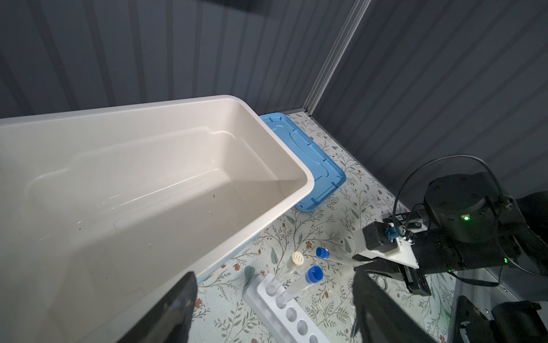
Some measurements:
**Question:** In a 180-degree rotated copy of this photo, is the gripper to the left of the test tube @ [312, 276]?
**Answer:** No

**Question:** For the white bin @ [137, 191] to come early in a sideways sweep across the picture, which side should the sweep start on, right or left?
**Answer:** Left

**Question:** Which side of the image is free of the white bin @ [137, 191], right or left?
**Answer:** Right

